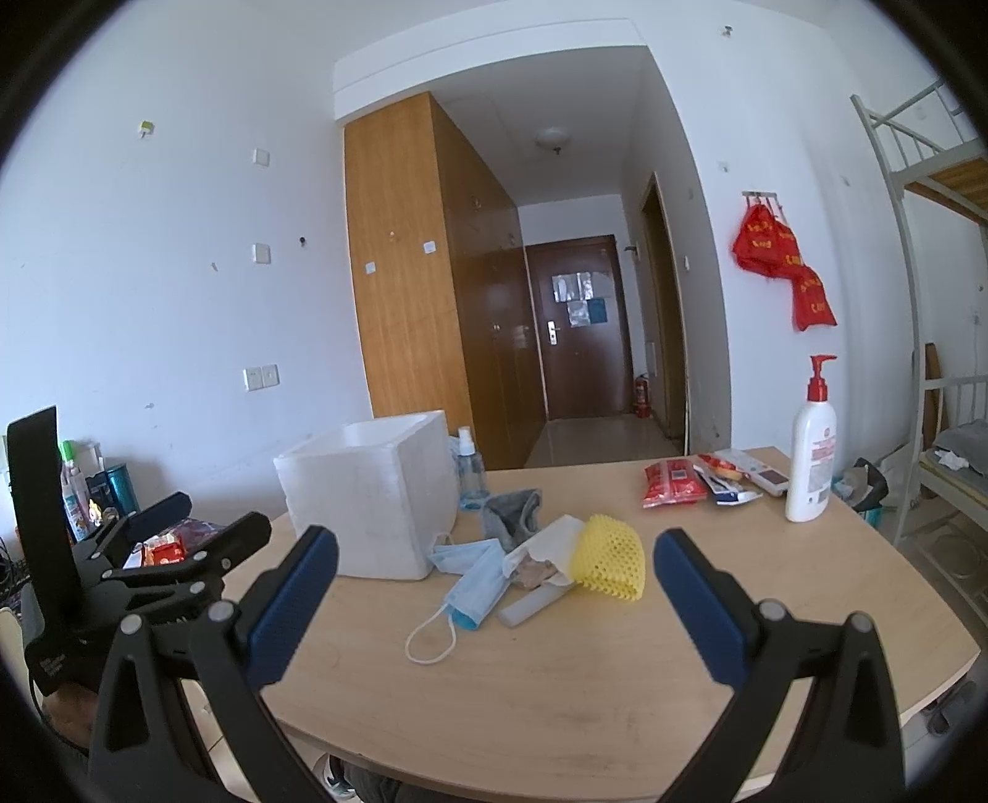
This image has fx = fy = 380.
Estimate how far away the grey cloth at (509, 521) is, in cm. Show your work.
Actual size ≈ 6.6 cm
Opposite edges: (480, 521), (537, 521)
Size in pixels = 537 − 480 = 57 px
Distance = focal length × actual size / size in pixels = 380 × 6.6 / 57 = 44.0 cm
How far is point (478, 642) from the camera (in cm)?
28.7
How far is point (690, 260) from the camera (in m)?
1.759
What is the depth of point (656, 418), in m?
3.595
